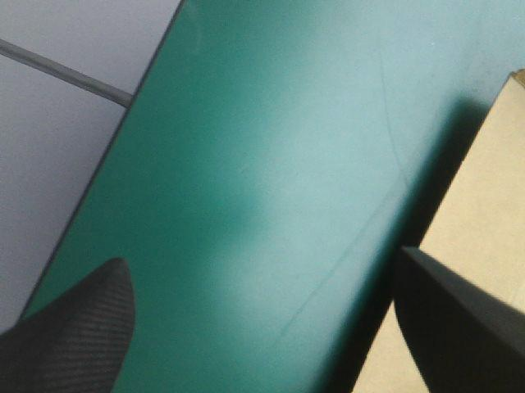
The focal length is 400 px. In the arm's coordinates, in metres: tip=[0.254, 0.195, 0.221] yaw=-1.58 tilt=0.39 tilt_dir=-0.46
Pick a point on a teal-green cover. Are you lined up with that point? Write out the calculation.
Teal-green cover: at (254, 184)
Where the gripper would land: (222, 223)
Offset right in the image ≈ 0.022 m
Offset up in the image ≈ 0.024 m
Image right, in the arm's axes = (cos(yaw), sin(yaw)) = (cos(-1.58), sin(-1.58)) = (-0.009, -1.000)
Image up, in the arm's axes = (-sin(yaw), cos(yaw)) = (1.000, -0.009)
Move = offset right · image right + offset up · image up = 0.022 · (-0.009, -1.000) + 0.024 · (1.000, -0.009) = (0.024, -0.022) m
Target = tip + move = (0.254, 0.195) + (0.024, -0.022) = (0.278, 0.173) m
Length of the move = √(0.024² + (-0.022)²) = 0.033 m
Lined up (within 0.02 m)? 0.033 ≥ 0.02, so no
